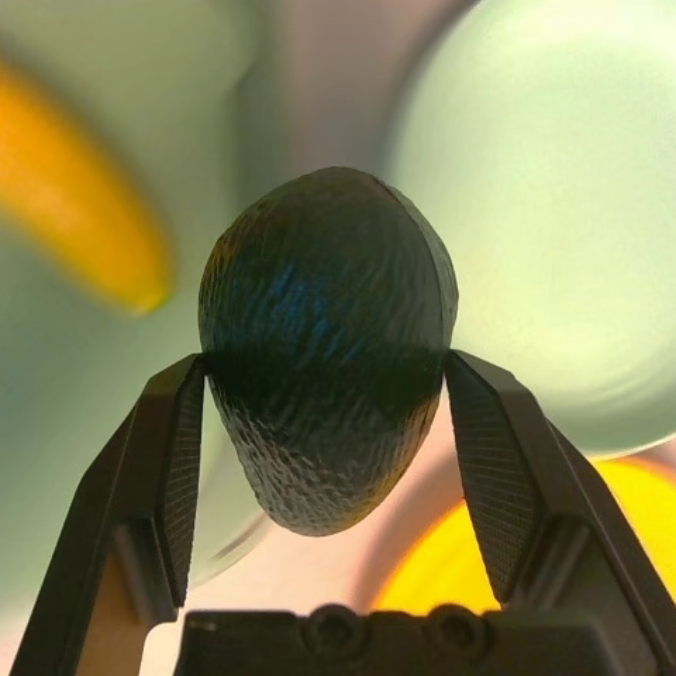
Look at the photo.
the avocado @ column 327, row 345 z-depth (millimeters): 113
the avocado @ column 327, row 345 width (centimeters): 6.4
